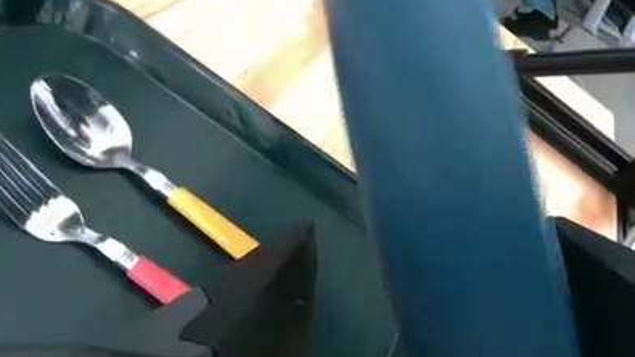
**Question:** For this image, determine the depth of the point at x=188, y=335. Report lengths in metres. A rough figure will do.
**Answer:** 0.06

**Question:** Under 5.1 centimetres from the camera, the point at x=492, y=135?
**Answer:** Nope

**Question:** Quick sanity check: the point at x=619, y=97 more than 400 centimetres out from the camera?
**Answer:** Nope

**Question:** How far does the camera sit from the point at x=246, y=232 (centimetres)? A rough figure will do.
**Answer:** 34

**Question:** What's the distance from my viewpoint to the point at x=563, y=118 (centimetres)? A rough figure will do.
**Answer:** 59

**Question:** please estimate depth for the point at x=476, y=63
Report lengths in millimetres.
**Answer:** 66

